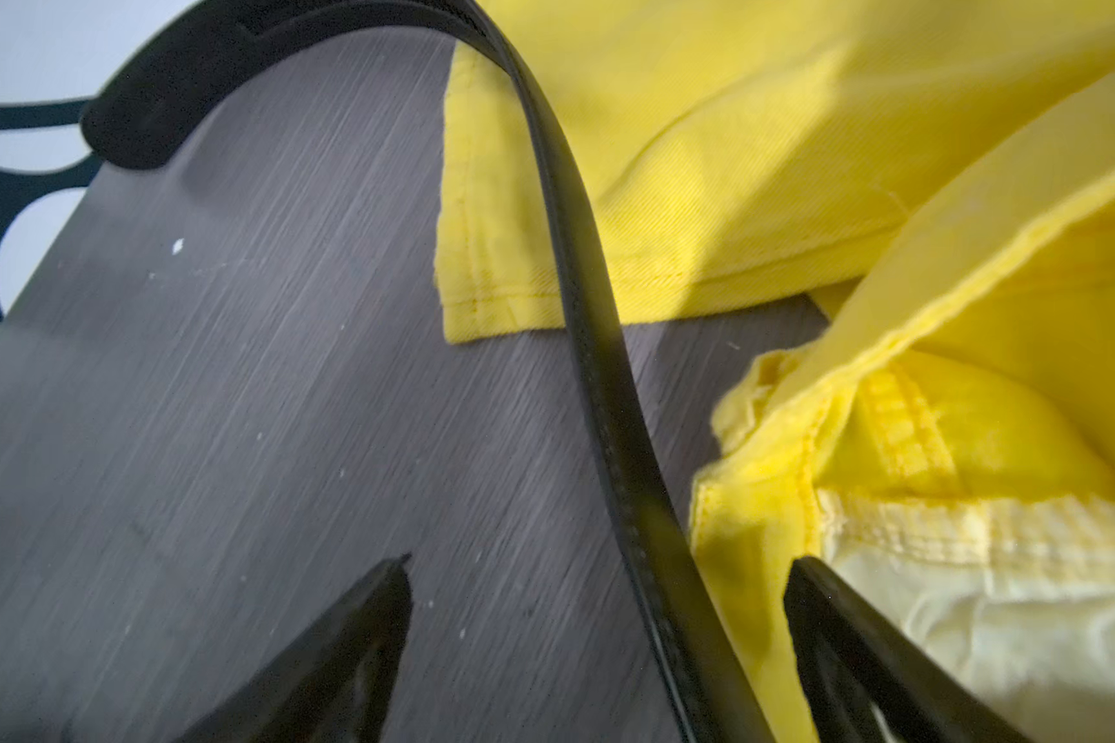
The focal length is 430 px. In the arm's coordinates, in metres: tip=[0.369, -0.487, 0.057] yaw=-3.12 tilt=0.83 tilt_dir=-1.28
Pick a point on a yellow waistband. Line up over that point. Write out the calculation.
Yellow waistband: at (897, 438)
Where the gripper would land: (622, 563)
Error right in the image ≈ 0.070 m
Error up in the image ≈ 0.029 m
Image right, in the arm's axes = (cos(yaw), sin(yaw)) = (cos(-3.12), sin(-3.12)) = (-1.000, -0.022)
Image up, in the arm's axes = (-sin(yaw), cos(yaw)) = (0.022, -1.000)
Move = error right × image right + error up × image up = 0.070 × (-1.000, -0.022) + 0.029 × (0.022, -1.000) = (-0.069, -0.031) m
Goal = tip + move = (0.369, -0.487) + (-0.069, -0.031) = (0.300, -0.518) m
Distance to move = √((-0.069)² + (-0.031)²) = 0.076 m
Lined up before moving (within 0.02 m)? 0.076 ≥ 0.02, so no
